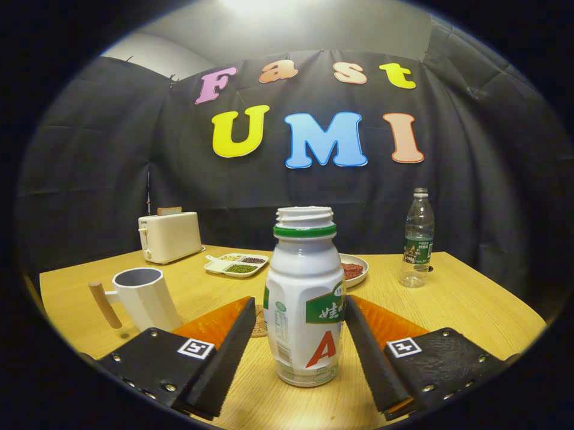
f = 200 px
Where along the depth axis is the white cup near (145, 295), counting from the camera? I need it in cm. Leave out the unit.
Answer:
17
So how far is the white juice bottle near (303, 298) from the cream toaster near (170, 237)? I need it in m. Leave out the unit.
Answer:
0.66
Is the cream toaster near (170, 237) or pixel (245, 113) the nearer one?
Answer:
cream toaster near (170, 237)
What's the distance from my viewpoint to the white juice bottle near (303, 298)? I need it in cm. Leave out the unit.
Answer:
10
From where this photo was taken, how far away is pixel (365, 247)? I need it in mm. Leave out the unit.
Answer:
781
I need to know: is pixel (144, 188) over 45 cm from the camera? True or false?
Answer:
True
